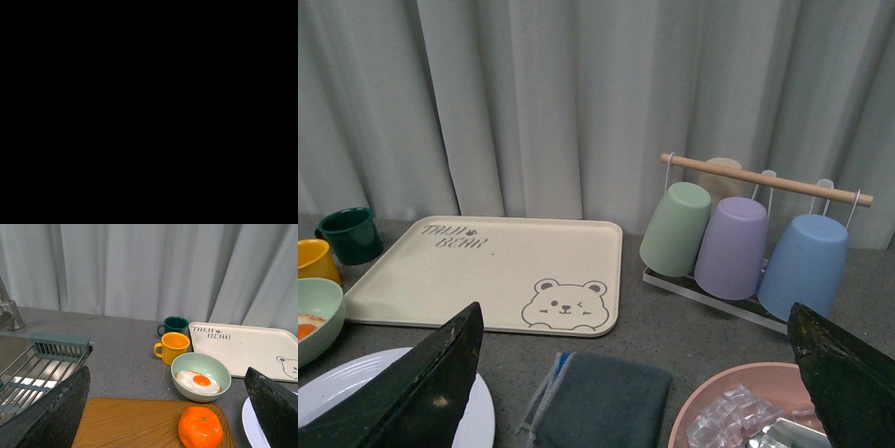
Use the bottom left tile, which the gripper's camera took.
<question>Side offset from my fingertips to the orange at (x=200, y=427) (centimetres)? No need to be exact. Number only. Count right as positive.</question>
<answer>7</answer>
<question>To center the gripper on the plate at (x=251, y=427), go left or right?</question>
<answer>right</answer>
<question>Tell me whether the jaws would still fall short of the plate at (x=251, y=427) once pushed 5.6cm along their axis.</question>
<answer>yes</answer>
